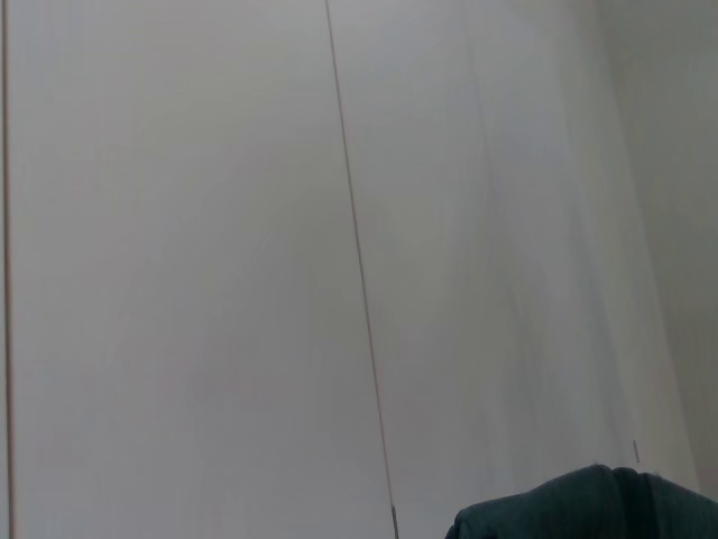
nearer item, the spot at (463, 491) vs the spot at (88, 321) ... spot at (88, 321)
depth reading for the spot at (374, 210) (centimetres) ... 79.1
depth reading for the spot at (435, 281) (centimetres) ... 85.7
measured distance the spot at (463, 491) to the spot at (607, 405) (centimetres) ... 50.3
